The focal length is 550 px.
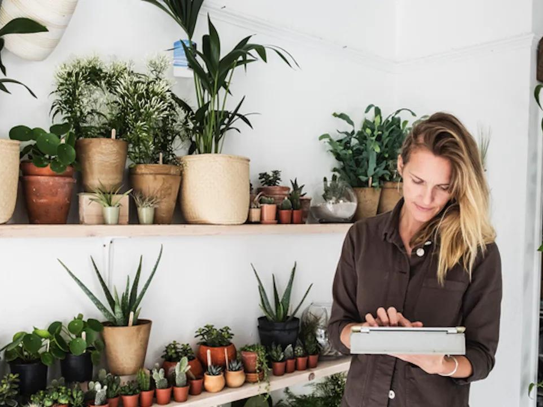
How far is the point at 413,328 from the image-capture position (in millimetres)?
1277

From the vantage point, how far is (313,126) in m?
2.63

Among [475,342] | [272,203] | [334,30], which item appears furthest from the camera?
[334,30]

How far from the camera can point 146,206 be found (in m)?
1.82

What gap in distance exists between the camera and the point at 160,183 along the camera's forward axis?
1856mm

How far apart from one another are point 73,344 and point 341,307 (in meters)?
0.82

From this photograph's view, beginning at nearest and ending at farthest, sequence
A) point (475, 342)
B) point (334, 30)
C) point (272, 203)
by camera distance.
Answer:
point (475, 342) < point (272, 203) < point (334, 30)

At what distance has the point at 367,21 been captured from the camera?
2870mm

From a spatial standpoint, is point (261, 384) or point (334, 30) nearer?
point (261, 384)

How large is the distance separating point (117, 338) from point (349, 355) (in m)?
1.07

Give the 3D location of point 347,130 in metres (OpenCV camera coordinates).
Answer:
(0.39, -0.37, 2.79)

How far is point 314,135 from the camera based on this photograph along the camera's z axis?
2635mm

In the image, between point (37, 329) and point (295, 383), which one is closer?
point (37, 329)

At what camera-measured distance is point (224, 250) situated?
2283 millimetres

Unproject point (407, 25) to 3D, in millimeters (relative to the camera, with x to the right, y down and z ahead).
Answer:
(747, -977, 2993)

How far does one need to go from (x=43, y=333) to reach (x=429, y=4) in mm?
2433

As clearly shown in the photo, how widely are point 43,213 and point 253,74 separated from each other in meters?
1.12

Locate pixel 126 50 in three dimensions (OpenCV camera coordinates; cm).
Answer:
(-52, -55, 199)

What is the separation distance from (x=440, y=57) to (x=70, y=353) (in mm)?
2247

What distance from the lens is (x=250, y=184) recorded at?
7.13ft

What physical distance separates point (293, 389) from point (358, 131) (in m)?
1.26

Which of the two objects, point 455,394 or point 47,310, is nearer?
point 455,394

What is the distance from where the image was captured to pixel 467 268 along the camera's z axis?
1451 millimetres
